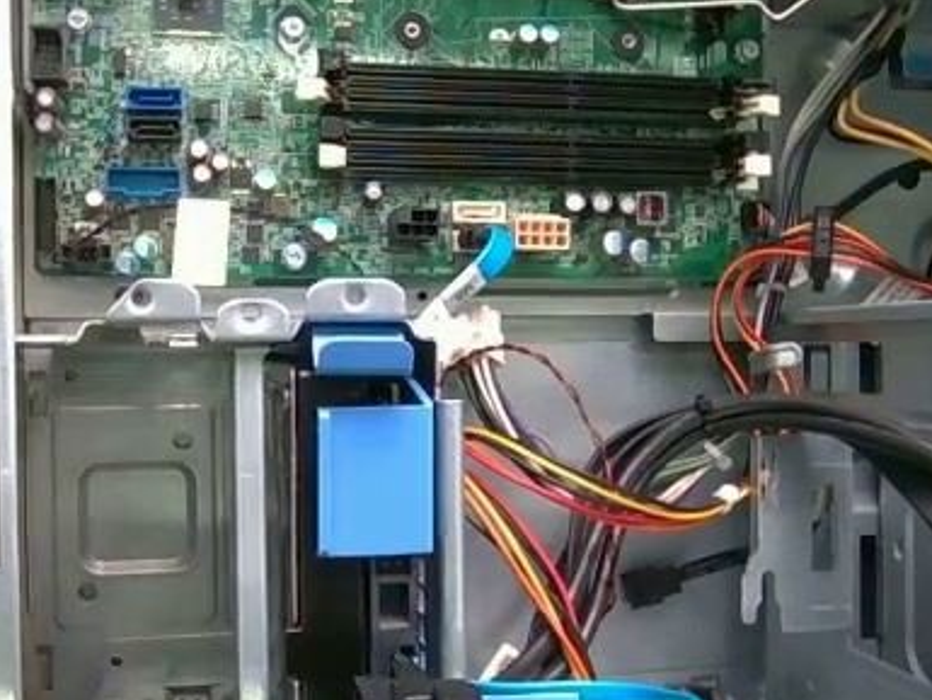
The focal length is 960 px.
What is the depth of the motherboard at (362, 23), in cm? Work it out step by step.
Real span ≈ 24.0 cm
Endpoints: (32, 23), (758, 23)
Span in pixels = 758 - 32 = 726 px
Distance from the camera = focal length · real span / span in pixels = 960 · 24.0 / 726 = 31.7 cm
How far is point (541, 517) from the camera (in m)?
0.326
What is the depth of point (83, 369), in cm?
31.0
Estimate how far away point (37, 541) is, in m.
0.308
